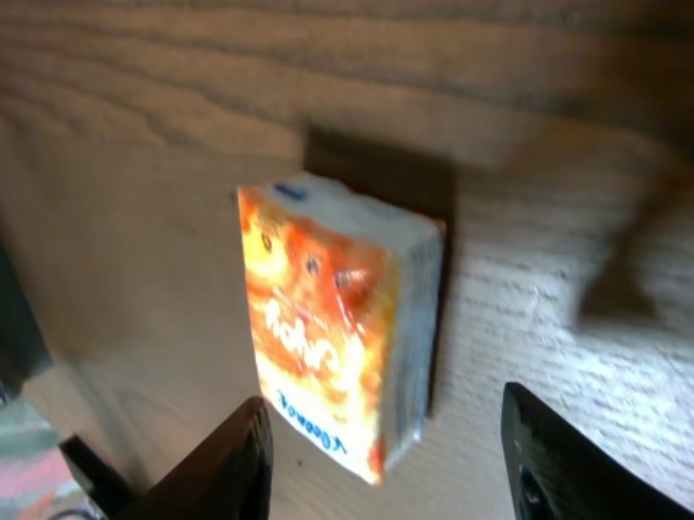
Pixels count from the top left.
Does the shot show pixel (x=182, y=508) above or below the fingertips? below
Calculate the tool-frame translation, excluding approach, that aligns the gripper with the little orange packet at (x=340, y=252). 0.7cm left; 2.9cm up
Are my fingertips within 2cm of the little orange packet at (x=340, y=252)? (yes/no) no
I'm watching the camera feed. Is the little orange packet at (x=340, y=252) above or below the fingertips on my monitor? above
